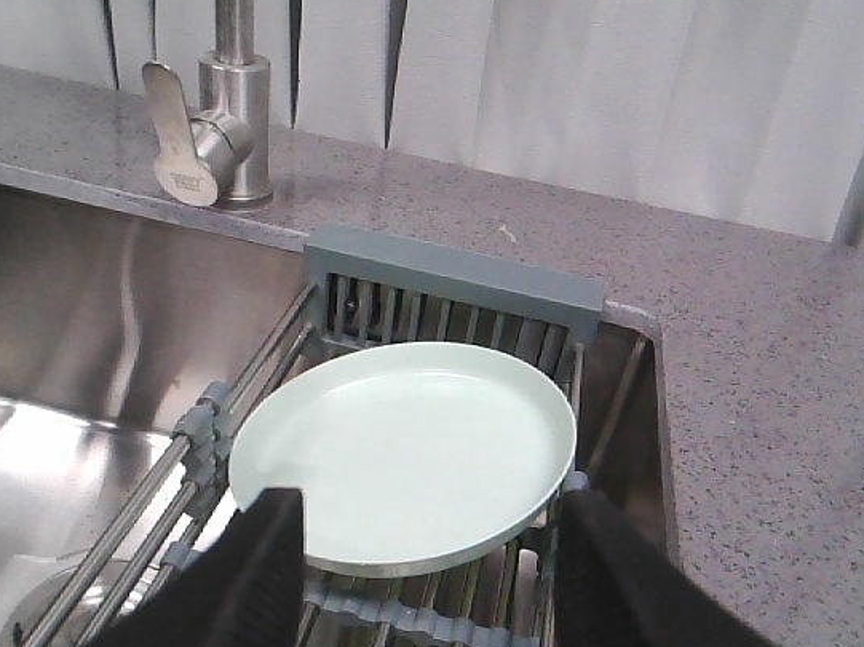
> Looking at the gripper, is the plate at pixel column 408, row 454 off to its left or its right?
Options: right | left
left
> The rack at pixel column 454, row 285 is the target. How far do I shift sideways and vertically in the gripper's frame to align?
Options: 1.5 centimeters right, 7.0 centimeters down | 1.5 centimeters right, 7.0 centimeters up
1.5 centimeters right, 7.0 centimeters down
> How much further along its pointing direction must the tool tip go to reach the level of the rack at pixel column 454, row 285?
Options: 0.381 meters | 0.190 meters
0.381 meters
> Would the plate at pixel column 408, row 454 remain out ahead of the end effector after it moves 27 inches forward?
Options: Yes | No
No
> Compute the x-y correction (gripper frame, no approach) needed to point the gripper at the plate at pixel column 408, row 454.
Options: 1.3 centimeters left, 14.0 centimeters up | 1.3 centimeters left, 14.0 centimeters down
1.3 centimeters left, 14.0 centimeters down
